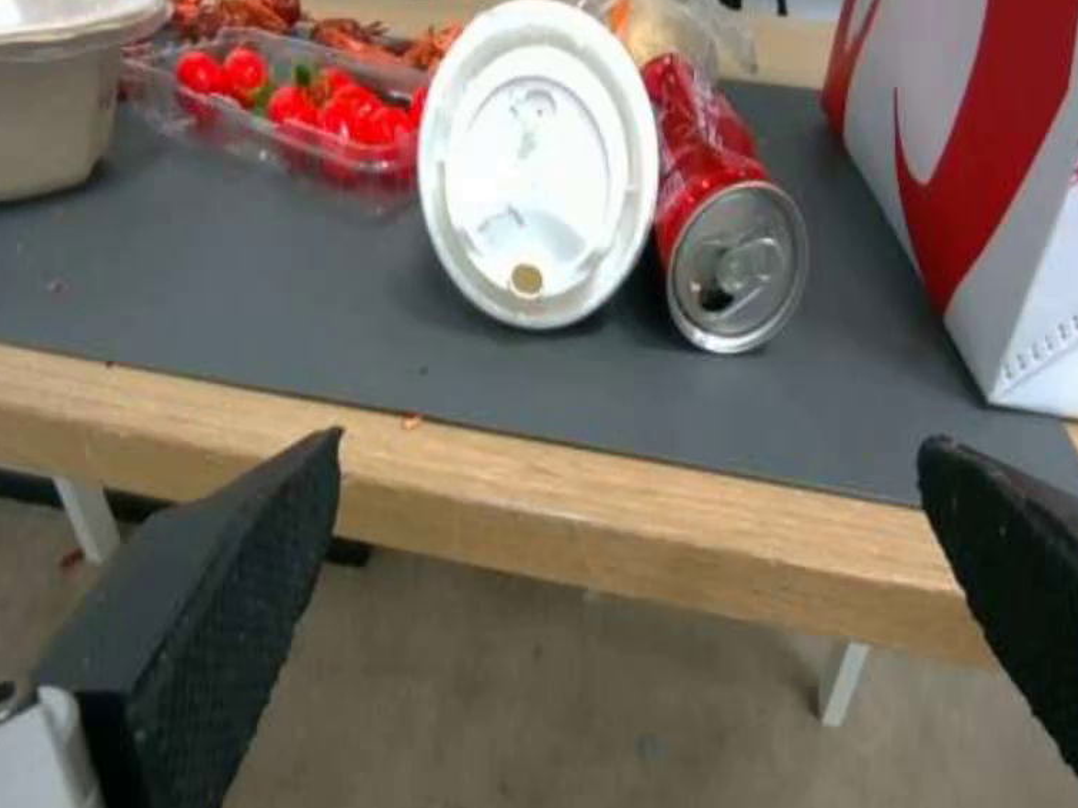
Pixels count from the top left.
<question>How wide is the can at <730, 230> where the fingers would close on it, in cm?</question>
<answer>4.5 centimetres</answer>
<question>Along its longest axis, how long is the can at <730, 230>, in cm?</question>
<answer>12.9 centimetres</answer>
